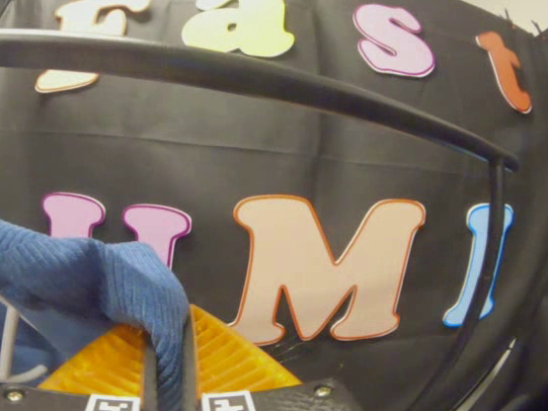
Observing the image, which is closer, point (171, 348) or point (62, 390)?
point (62, 390)

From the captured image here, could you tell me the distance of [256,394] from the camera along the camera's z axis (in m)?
0.070

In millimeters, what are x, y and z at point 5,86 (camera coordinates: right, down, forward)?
(-642, -339, 510)

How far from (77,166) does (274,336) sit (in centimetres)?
51.5

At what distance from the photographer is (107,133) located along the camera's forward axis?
1.702ft

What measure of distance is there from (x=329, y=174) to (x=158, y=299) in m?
0.472

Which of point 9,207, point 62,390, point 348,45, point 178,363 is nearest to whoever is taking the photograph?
point 62,390

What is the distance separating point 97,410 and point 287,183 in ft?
1.636

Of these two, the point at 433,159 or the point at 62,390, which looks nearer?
the point at 62,390

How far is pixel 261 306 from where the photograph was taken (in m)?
0.517

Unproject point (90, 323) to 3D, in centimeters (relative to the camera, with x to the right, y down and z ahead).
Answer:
(-7.7, 6.4, 11.6)

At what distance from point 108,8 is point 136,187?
573 millimetres

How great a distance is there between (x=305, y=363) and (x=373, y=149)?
0.459 meters

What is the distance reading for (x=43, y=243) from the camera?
97 mm

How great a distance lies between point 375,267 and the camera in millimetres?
545

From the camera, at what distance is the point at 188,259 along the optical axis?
1.668 ft

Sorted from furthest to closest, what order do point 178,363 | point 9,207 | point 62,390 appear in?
1. point 9,207
2. point 178,363
3. point 62,390

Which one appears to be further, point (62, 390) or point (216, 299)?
point (216, 299)

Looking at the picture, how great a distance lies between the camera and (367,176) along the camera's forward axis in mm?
558

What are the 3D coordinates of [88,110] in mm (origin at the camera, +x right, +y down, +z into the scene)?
(-364, -220, 523)

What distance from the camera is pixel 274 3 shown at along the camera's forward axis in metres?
0.609

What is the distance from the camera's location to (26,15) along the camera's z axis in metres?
0.557

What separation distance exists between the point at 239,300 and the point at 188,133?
1.137ft
